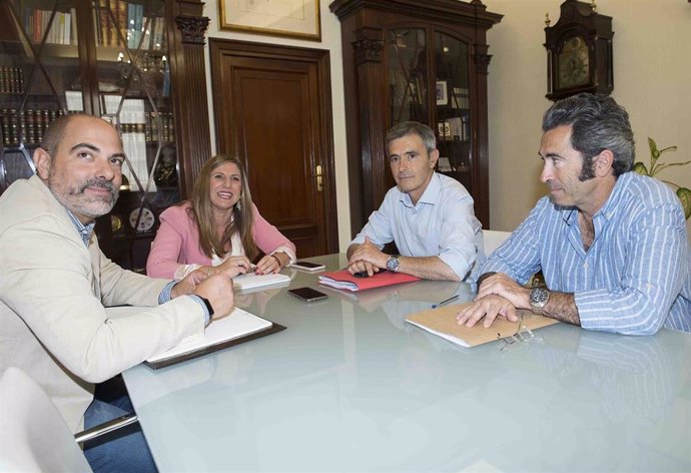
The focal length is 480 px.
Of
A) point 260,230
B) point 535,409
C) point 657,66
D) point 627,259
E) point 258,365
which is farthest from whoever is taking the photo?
point 657,66

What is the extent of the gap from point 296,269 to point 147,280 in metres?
0.61

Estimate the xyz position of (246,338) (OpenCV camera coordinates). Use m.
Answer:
(-0.23, 0.23, 1.11)

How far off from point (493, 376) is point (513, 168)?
372 cm

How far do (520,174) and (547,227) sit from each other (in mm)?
2861

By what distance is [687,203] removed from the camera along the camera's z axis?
2.87 meters

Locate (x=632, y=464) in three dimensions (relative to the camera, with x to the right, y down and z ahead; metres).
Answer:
(0.36, 0.28, 0.60)

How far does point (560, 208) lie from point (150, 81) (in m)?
2.69

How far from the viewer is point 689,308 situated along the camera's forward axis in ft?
4.50

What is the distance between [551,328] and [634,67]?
10.1ft

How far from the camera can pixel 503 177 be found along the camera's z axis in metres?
4.36

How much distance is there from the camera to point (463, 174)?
4.22 meters

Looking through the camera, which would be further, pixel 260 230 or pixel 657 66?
pixel 657 66

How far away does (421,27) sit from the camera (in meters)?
3.79

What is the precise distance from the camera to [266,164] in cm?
359

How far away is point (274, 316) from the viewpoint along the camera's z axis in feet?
4.28

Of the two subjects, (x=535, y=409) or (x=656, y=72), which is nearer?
(x=535, y=409)

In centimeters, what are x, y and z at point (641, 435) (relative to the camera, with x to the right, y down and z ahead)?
(40, 27, 65)

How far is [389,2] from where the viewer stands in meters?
3.56

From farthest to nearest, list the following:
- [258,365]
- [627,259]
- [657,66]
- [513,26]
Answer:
[513,26] > [657,66] > [627,259] > [258,365]

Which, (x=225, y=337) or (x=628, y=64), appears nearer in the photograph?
(x=225, y=337)

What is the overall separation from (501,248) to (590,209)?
1.09 feet

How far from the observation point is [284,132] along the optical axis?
3.67 metres
